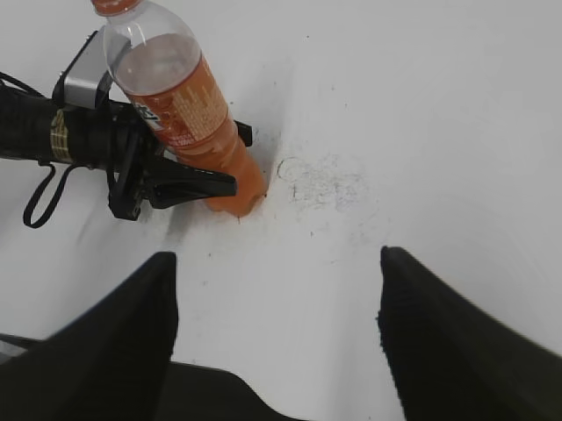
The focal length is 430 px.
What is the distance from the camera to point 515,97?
0.407 meters

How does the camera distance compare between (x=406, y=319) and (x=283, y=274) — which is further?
(x=283, y=274)

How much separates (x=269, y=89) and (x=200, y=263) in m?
0.214

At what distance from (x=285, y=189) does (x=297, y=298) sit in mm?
108

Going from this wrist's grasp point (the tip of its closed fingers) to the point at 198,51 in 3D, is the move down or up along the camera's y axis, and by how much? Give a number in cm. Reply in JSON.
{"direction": "up", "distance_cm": 11.4}

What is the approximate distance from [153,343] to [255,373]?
253 mm

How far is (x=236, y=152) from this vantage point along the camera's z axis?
13.30 inches

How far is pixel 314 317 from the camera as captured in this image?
34.2 centimetres

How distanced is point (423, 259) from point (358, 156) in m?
0.117

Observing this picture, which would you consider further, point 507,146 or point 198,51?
point 507,146

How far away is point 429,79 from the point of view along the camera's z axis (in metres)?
0.442

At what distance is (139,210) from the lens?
0.333m

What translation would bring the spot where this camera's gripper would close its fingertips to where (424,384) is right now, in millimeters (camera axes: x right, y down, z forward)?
(30, 13, -33)

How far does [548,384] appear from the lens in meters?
0.061

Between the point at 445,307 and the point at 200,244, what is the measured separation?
1.094ft

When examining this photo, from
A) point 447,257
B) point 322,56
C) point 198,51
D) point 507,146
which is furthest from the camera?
point 322,56

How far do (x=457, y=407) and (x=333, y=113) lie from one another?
0.394 metres

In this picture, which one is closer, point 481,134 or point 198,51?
point 198,51

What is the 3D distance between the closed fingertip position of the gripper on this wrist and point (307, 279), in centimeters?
24.3

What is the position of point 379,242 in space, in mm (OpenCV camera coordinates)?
(81, 40, 362)

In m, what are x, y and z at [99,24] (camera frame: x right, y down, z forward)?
(-0.260, -0.240, 0.615)

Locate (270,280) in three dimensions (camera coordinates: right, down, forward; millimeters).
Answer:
(-11, 73, 367)

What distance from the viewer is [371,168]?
40.2 cm

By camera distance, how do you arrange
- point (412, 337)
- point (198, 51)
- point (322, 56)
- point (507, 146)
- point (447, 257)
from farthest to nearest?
point (322, 56), point (507, 146), point (447, 257), point (198, 51), point (412, 337)

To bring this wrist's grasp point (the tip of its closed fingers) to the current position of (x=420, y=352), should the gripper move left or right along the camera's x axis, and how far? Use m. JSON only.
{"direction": "right", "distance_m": 0.030}

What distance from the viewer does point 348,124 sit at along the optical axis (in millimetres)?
435

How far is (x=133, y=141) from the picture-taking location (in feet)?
1.066
